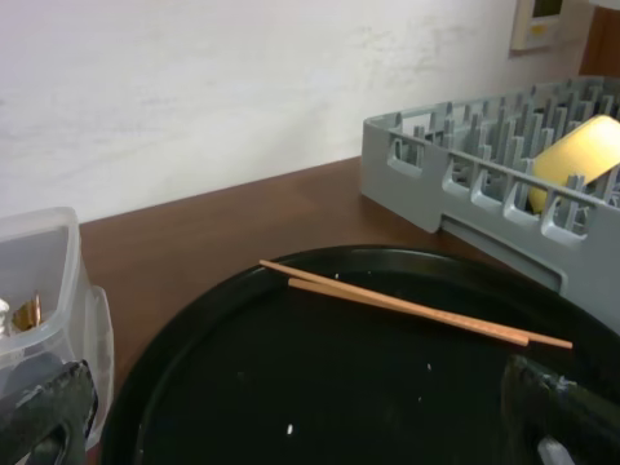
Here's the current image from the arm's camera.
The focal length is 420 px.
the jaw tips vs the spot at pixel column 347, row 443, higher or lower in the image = higher
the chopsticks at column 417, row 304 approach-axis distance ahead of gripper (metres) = 0.241
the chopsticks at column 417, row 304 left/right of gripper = right
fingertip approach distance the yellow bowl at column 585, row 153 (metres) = 0.323
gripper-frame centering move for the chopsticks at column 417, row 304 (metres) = right: 0.106 and down: 0.151
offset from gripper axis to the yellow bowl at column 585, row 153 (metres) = right: 0.274 and down: 0.034
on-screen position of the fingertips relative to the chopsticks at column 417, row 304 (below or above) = below
